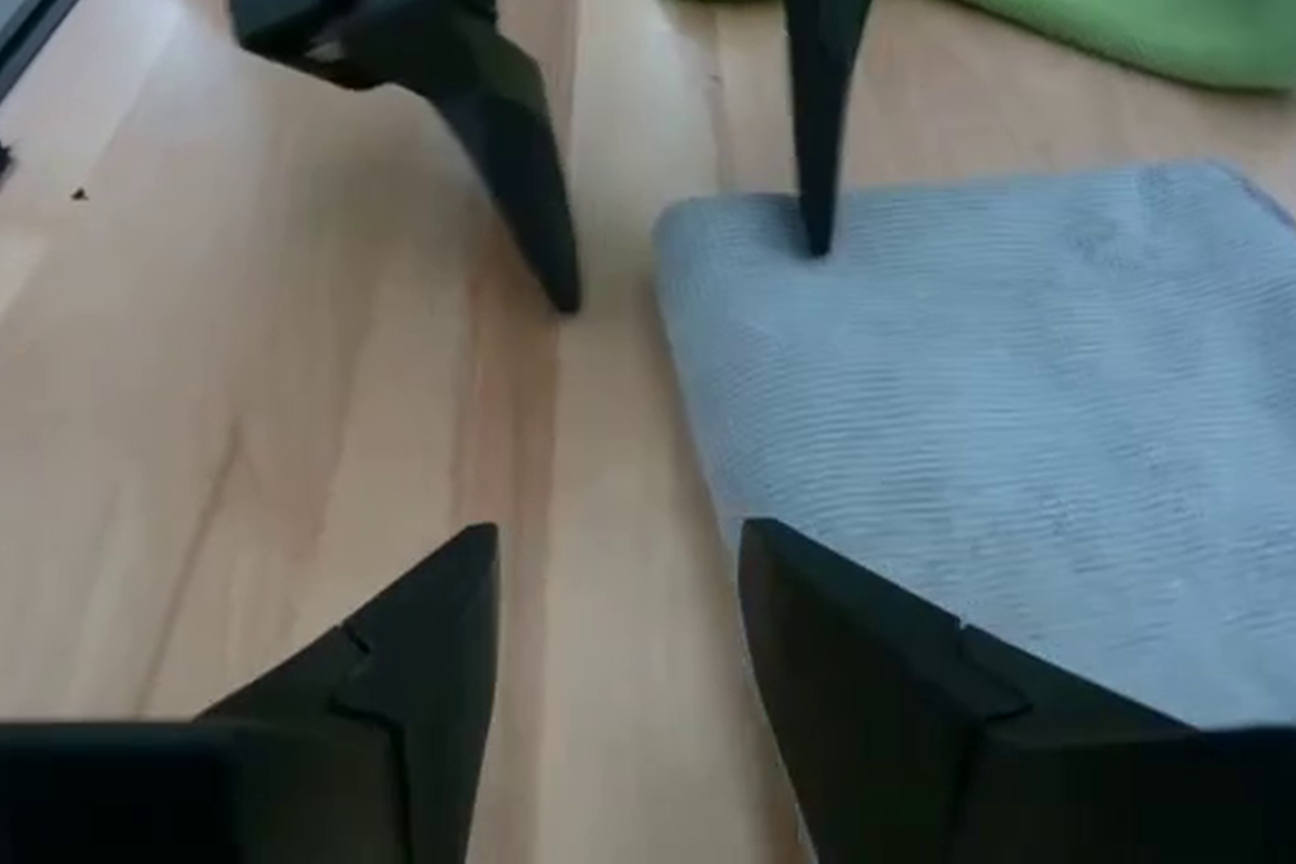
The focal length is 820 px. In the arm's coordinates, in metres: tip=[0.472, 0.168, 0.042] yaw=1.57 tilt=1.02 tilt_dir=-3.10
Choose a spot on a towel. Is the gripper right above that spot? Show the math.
Towel: at (1042, 435)
Where the gripper would land: (614, 679)
Offset right in the picture ≈ 0.090 m
Offset up in the picture ≈ 0.046 m
Picture right, in the arm's axes = (cos(yaw), sin(yaw)) = (cos(1.57), sin(1.57)) = (0.001, 1.000)
Picture up, in the arm's axes = (-sin(yaw), cos(yaw)) = (-1.000, 0.001)
Move = offset right × picture right + offset up × picture up = 0.090 × (0.001, 1.000) + 0.046 × (-1.000, 0.001) = (-0.046, 0.090) m
Target = tip + move = (0.472, 0.168) + (-0.046, 0.090) = (0.426, 0.258) m
Distance to move = √((-0.046)² + 0.090²) = 0.101 m
Lined up (within 0.02 m)? 0.101 ≥ 0.02, so no
